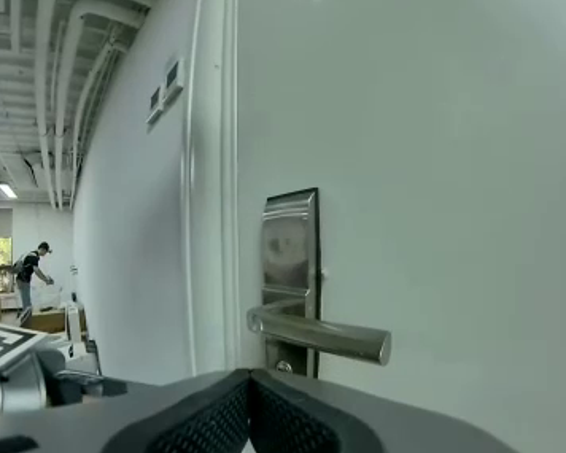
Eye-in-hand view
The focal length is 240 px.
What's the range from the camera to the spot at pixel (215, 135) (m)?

0.350

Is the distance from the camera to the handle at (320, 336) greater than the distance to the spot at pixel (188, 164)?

no

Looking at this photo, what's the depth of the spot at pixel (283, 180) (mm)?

271

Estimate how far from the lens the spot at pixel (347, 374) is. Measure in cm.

20.2

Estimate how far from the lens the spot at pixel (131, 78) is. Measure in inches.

34.7

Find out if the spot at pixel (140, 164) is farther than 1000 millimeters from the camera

no

